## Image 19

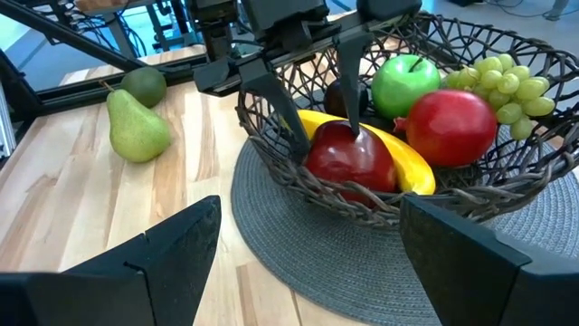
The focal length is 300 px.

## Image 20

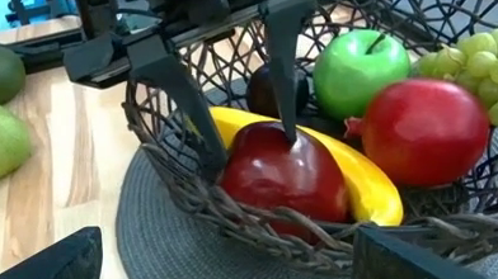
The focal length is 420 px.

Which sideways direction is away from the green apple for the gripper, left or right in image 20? left
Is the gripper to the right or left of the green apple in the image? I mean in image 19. left
